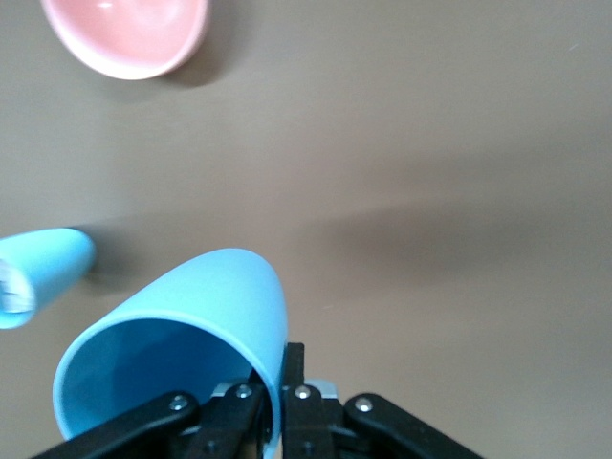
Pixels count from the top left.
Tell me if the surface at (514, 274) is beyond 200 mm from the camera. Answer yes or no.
Yes.

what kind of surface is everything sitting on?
a smooth, plain greyish-brown surface

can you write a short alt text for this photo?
a black robot gripper at a light blue cup, with another blue item and a pink dish nearby.

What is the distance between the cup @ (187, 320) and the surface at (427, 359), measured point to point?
375 mm.

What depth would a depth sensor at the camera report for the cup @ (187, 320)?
112 mm.

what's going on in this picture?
a black gripper seems to be holding the rim of a tipped light blue cup, while a second blue cup-like item and a pink bowl-like dish sit partly out of frame on a plain greyish surface.

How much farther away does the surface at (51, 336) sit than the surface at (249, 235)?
65 mm.

